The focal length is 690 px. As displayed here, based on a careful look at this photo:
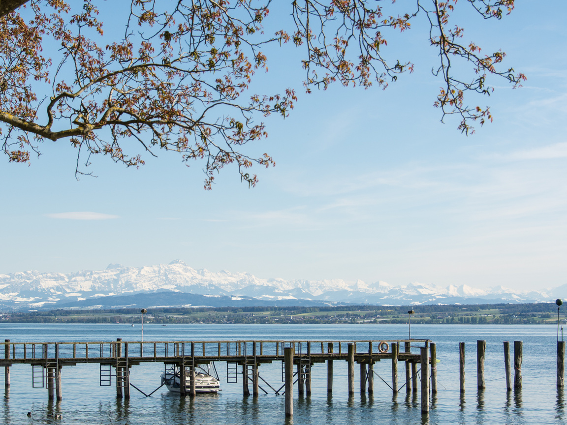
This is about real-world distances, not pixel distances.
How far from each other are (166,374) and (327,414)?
18.1m

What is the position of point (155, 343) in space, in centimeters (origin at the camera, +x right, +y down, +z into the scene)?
(-850, 867, 4527)

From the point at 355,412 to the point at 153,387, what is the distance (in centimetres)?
2366

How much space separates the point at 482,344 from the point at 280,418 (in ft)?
67.4

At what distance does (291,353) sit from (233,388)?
64.5 feet

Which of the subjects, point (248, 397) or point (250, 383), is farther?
point (250, 383)

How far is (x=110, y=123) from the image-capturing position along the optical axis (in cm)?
1296

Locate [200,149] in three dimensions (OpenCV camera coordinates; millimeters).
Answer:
(-1617, -1220, 13417)

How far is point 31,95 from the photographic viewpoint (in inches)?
605

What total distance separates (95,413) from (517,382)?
32812 mm

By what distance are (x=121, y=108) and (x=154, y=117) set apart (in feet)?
2.25

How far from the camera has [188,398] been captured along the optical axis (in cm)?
5256

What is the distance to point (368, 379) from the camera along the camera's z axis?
2054 inches

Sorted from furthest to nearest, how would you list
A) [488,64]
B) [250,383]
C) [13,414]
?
[250,383] → [13,414] → [488,64]

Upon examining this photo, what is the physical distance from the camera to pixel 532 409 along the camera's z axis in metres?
47.8

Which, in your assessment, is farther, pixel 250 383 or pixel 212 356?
pixel 250 383

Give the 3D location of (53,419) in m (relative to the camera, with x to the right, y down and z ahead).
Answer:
(-13.85, 12.49, 40.66)

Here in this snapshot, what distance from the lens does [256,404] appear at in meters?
49.0

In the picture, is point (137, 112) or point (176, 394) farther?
point (176, 394)

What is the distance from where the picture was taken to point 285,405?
4186 centimetres

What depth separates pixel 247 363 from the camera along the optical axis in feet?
169

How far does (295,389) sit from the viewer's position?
59.2 m

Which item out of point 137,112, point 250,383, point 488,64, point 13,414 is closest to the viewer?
point 488,64
